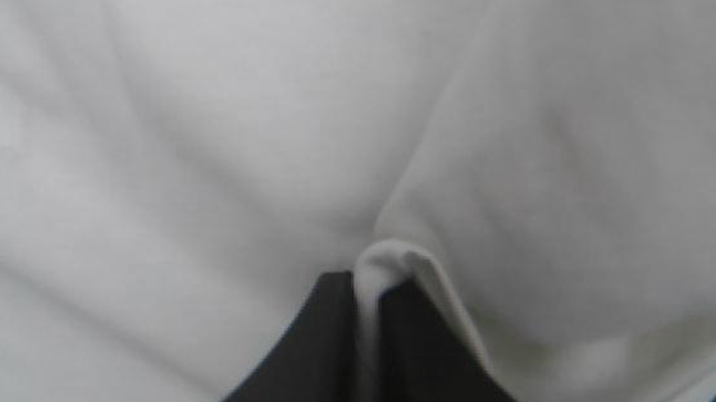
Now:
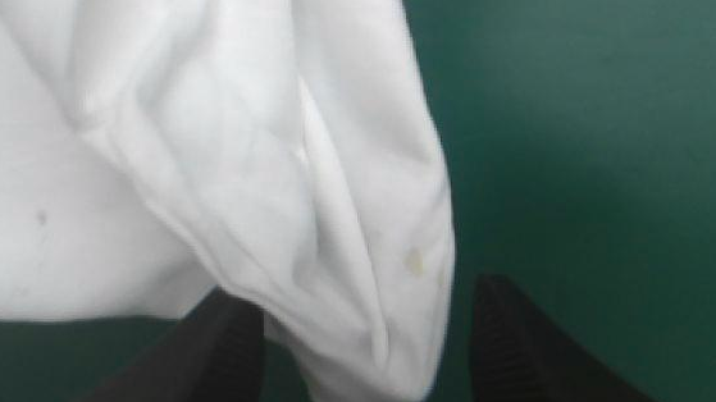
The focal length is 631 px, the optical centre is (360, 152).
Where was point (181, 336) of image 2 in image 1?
on the gripper
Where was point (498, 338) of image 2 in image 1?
on the gripper
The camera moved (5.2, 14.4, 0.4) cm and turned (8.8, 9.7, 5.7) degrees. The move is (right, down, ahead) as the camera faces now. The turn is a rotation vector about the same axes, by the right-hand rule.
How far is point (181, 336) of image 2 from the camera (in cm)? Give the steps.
Same point in image 1: it moves with the camera, so can't triangulate
Depth by eye ≈ 9.3 cm
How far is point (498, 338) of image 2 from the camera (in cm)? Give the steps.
Same point in image 1: it moves with the camera, so can't triangulate
Depth by eye ≈ 10.1 cm
